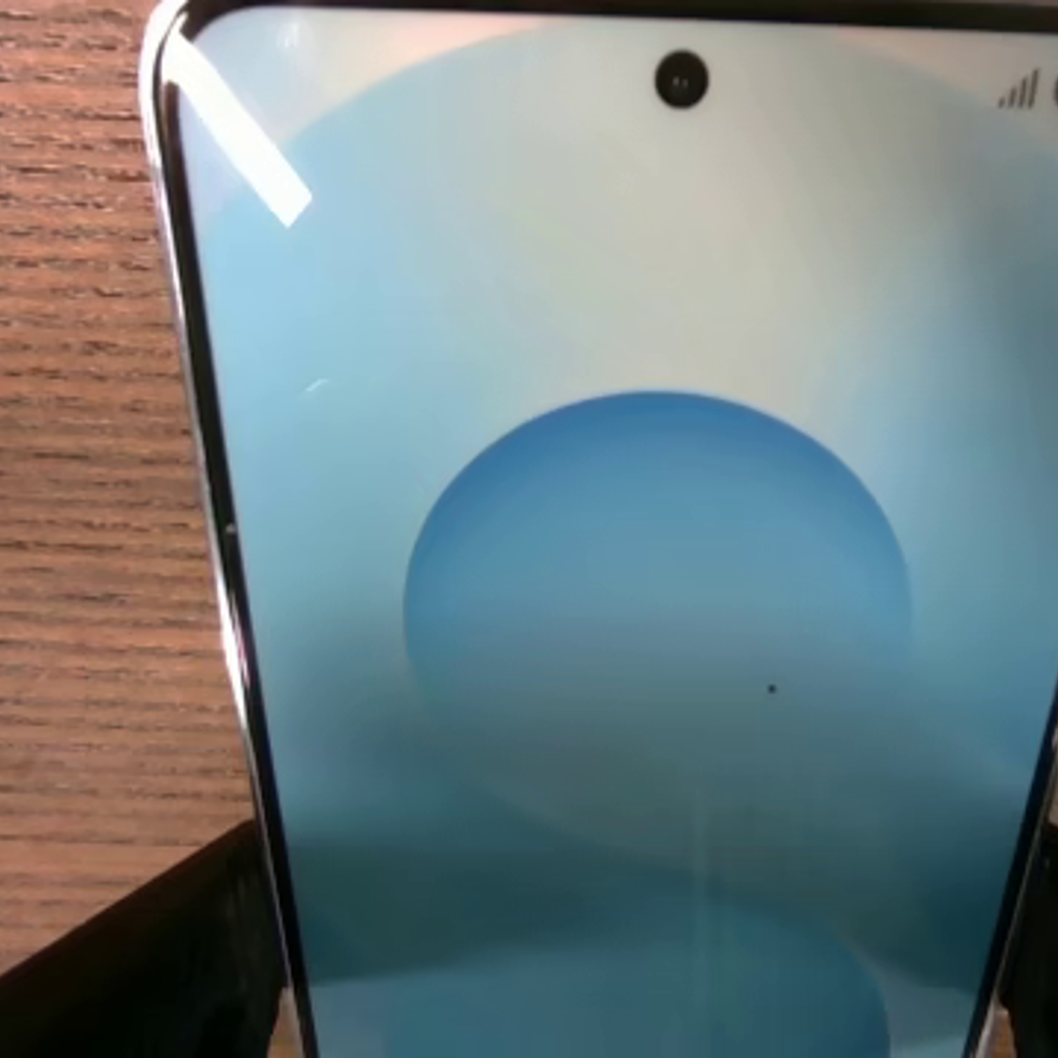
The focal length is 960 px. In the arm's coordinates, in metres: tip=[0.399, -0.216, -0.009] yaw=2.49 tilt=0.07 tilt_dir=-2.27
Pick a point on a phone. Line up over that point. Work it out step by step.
Phone: at (680, 283)
Where the gripper would land: (641, 868)
Offset right in the picture ≈ 0.002 m
Offset up in the picture ≈ 0.058 m
Picture right, in the arm's axes = (cos(yaw), sin(yaw)) = (cos(2.49), sin(2.49)) = (-0.795, 0.606)
Picture up, in the arm's axes = (-sin(yaw), cos(yaw)) = (-0.606, -0.795)
Move = offset right · picture right + offset up · picture up = 0.002 · (-0.795, 0.606) + 0.058 · (-0.606, -0.795) = (-0.037, -0.045) m
Target = tip + move = (0.399, -0.216) + (-0.037, -0.045) = (0.362, -0.261) m
Length of the move = √((-0.037)² + (-0.045)²) = 0.058 m
Already lined up (within 0.02 m)? 0.058 ≥ 0.02, so no
